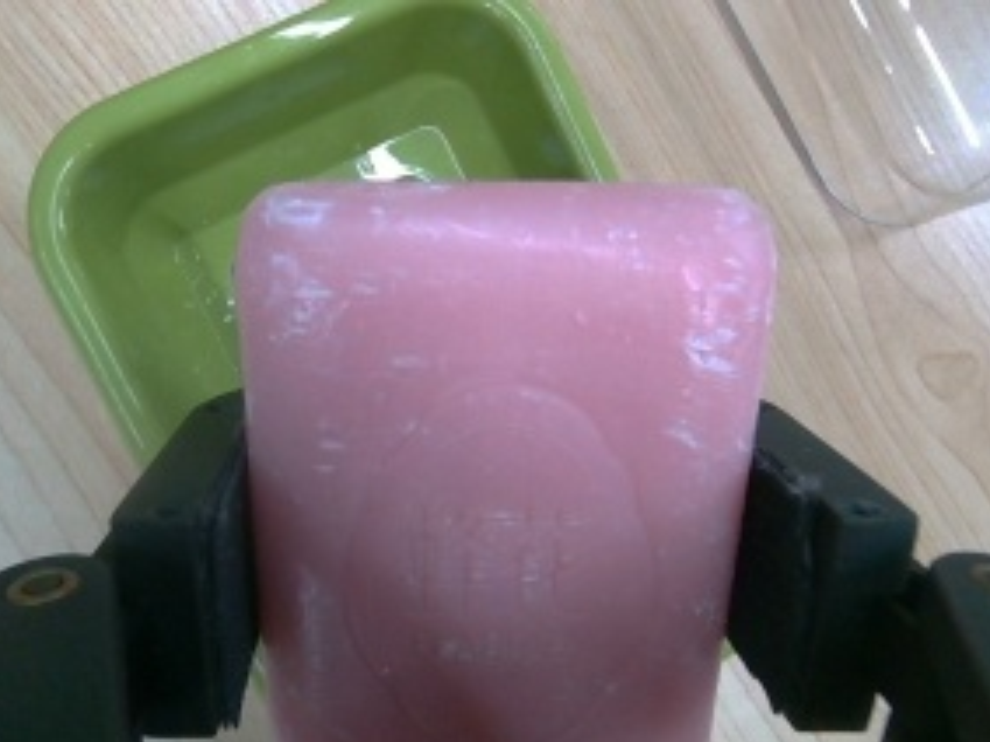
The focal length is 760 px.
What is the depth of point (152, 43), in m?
0.148
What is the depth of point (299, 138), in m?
0.132
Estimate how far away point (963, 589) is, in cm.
6.7
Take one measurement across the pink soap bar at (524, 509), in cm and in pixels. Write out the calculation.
True size ≈ 5.1 cm
Endpoints: (253, 509), (739, 509)
Apparent size = 739 - 253 = 486 px
